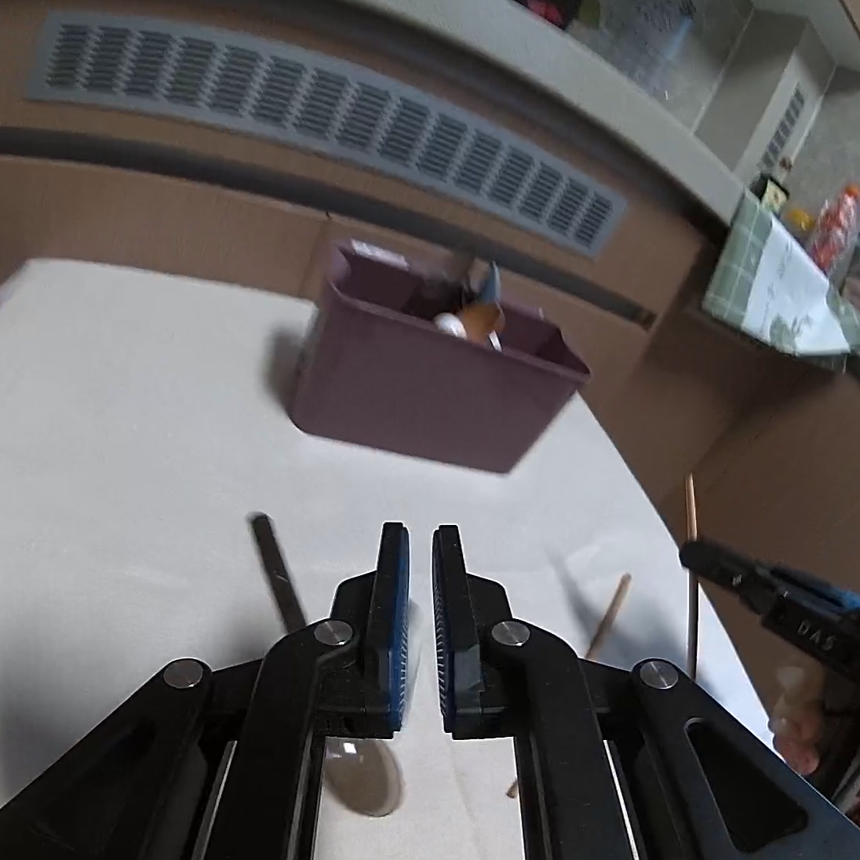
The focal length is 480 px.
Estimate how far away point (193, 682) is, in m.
0.063
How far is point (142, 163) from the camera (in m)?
0.321
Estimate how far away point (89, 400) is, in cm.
25.3
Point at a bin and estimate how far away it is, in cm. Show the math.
Pixel: (438, 391)
Edges: (415, 457), (469, 288)
Size in pixels = sqrt((469 - 415)^2 + (457 - 288)^2) = 177 px
True size ≈ 12.3 cm
Depth = focal length * true size / size in pixels = 480 * 12.3 / 177 = 33.4 cm
